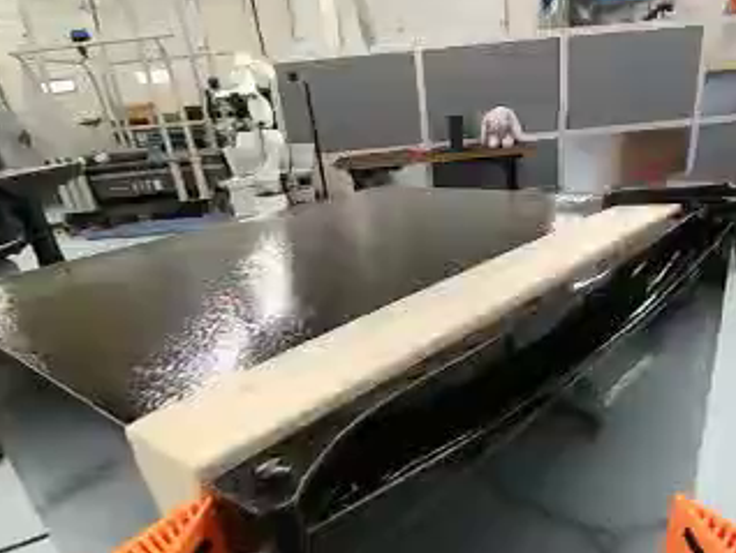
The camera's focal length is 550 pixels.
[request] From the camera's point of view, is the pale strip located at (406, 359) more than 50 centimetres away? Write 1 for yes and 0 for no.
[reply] 0
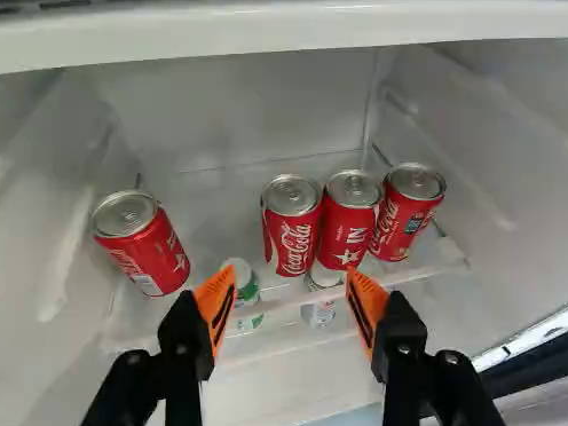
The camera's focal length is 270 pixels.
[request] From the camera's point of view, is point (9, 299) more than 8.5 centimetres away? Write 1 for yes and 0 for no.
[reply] 1
